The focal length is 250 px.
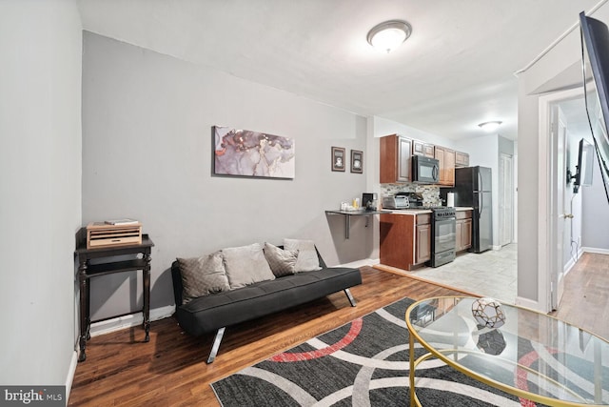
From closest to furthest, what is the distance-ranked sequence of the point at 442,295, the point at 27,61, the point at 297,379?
1. the point at 27,61
2. the point at 297,379
3. the point at 442,295

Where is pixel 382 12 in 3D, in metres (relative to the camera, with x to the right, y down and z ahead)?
(0.58, -1.42, 1.88)

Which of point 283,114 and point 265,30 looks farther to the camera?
point 283,114

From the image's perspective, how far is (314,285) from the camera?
7.83 feet

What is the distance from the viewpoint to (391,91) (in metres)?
3.27

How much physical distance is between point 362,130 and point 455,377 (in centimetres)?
347

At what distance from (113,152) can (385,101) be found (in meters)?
3.33

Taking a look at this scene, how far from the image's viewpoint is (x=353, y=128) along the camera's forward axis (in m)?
4.04

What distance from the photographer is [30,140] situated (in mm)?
979

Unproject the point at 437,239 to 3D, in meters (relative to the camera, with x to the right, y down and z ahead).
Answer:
(2.22, 0.61, 4.21)

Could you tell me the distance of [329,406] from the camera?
139cm

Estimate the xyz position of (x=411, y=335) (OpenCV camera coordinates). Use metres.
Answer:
(0.60, 0.74, 1.41)

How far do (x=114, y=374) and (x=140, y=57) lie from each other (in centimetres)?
256

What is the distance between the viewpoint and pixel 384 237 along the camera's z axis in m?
4.27

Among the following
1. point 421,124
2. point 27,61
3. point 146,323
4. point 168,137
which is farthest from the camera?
point 421,124

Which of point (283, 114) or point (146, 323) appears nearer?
point (146, 323)

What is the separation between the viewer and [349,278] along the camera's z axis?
2.64m

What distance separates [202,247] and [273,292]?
97 centimetres

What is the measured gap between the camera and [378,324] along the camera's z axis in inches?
89.8

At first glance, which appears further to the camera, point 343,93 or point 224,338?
point 343,93

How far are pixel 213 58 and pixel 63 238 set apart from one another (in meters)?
2.02

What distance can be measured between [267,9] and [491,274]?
4.41 m

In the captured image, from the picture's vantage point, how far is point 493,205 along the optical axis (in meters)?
5.57
